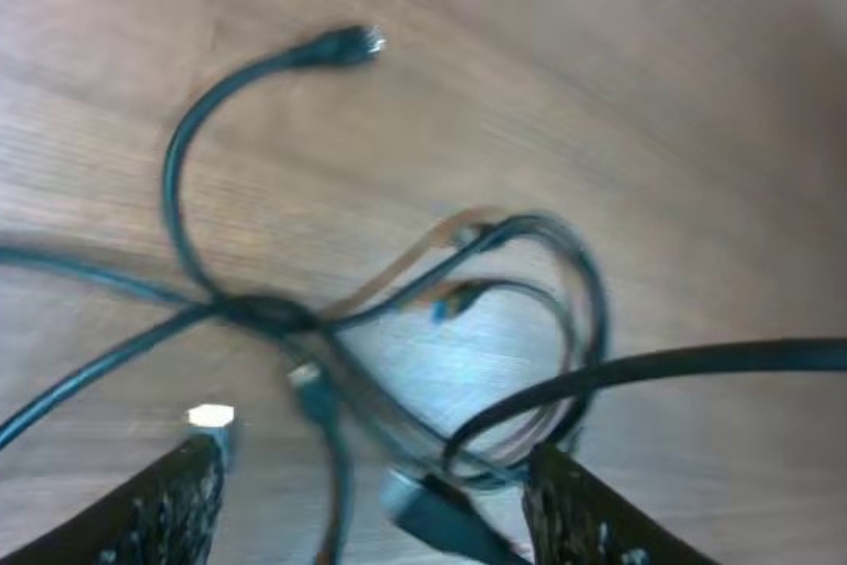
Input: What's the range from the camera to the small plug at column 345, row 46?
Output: 233 millimeters.
